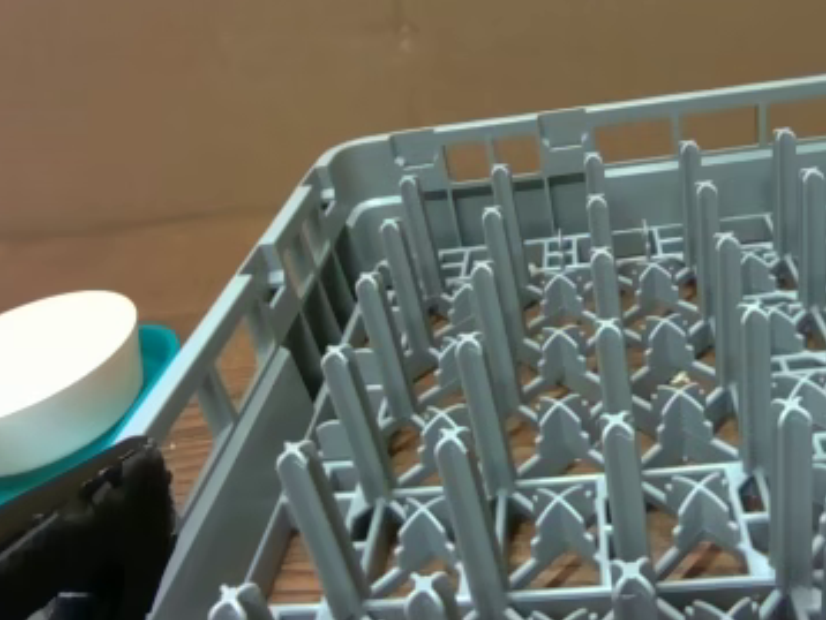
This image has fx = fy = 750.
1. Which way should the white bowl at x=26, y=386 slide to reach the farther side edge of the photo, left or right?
right
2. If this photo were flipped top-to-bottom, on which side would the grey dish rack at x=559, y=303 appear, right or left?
right
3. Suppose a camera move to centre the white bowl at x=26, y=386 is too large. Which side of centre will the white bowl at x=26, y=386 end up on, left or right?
right
